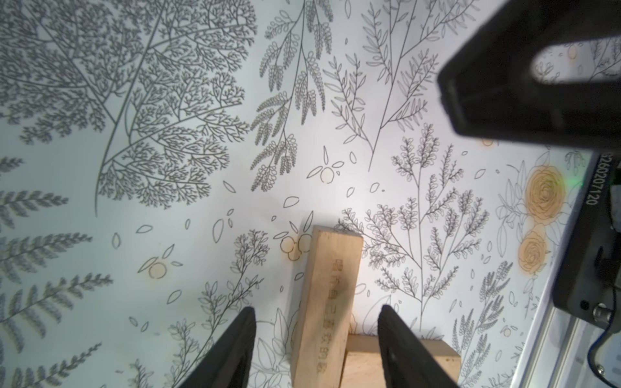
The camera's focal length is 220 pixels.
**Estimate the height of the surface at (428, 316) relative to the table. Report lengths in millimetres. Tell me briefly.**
Relative to the table, the height of the surface at (428, 316) is 0 mm.

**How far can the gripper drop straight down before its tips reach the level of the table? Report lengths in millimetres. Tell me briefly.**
The fingertips are 25 mm off the table.

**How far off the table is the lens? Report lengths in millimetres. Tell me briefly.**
The camera is 115 mm above the table.

